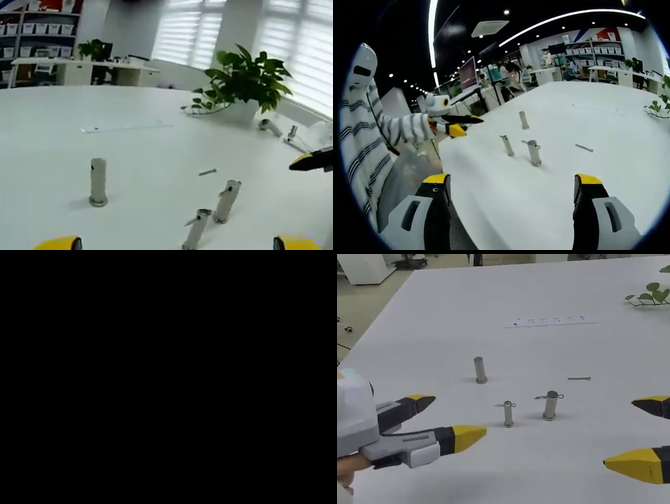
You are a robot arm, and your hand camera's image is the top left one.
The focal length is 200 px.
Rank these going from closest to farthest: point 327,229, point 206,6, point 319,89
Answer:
point 327,229 < point 319,89 < point 206,6

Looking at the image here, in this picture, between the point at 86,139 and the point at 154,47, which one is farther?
the point at 154,47

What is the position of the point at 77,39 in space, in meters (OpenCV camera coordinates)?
(-2.218, -2.185, 4.413)

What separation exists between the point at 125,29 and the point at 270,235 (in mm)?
5775

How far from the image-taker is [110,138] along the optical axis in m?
0.461

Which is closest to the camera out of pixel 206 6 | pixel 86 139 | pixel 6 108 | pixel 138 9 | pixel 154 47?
pixel 86 139

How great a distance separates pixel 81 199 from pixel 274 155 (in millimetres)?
591

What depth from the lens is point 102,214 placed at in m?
0.234

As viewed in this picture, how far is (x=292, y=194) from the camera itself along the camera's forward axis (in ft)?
1.236

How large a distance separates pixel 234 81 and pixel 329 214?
65.2cm

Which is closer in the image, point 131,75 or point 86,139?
point 86,139

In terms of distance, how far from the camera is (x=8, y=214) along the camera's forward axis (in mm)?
180

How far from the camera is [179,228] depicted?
24.0 centimetres

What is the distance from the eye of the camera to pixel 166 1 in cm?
395.7

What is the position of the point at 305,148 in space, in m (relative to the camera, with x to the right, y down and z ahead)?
(0.667, 0.090, 0.805)

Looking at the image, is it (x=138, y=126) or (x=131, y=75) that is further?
(x=131, y=75)

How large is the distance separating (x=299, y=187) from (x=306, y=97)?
2.116m

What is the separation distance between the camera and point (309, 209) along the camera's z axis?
330 millimetres

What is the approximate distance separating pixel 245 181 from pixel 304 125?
2.150 metres

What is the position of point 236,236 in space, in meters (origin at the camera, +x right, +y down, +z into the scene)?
(0.099, 0.153, 0.240)

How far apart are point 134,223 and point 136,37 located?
5.115 meters

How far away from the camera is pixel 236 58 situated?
0.848m

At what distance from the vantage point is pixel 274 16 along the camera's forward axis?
2.215 meters
